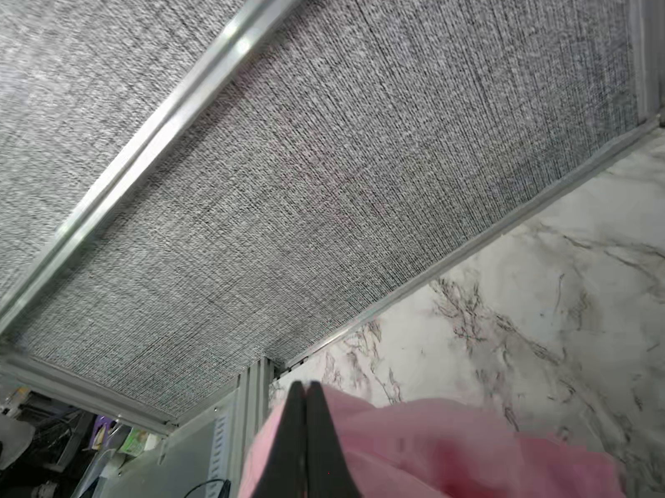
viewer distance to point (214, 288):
0.466 m
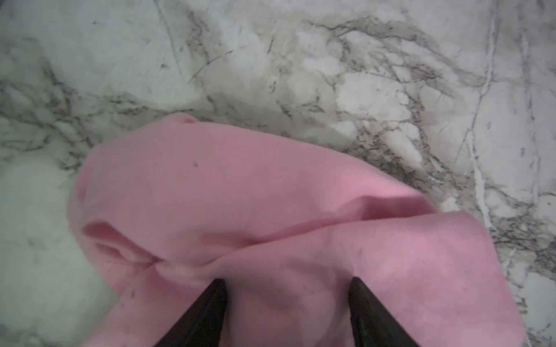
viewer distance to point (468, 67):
0.157 m
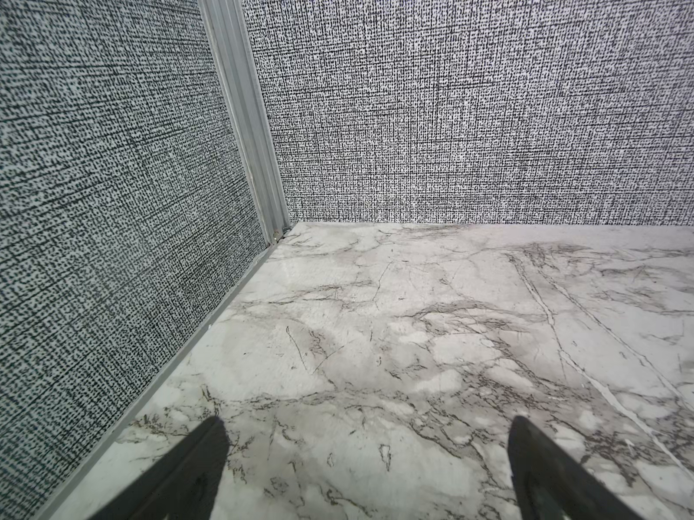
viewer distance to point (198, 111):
0.401 m
